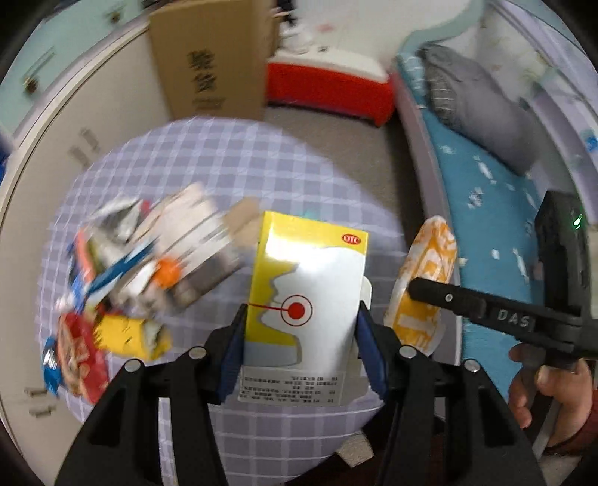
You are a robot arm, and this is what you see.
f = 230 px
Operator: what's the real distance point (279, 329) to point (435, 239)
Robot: approx 15.5 centimeters
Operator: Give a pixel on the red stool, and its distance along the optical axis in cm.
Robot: (329, 89), 111.1 centimeters
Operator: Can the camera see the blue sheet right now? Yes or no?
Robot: Yes.
